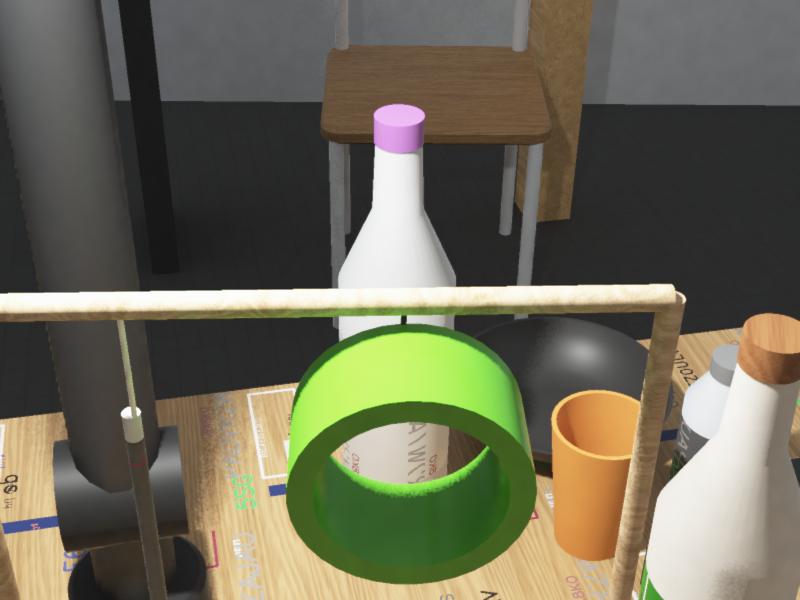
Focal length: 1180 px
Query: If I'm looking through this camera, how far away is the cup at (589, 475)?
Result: That's 0.76 m.
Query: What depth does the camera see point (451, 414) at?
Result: Depth: 0.43 m.
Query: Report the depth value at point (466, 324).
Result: The depth is 2.48 m.
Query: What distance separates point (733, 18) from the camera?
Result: The depth is 3.25 m.
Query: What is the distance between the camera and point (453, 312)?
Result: The depth is 0.46 m.
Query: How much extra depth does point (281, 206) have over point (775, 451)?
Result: Roughly 2.34 m farther from the camera.
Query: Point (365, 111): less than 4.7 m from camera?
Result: Yes.
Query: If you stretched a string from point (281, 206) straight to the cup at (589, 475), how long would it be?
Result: Best guess: 2.19 m.
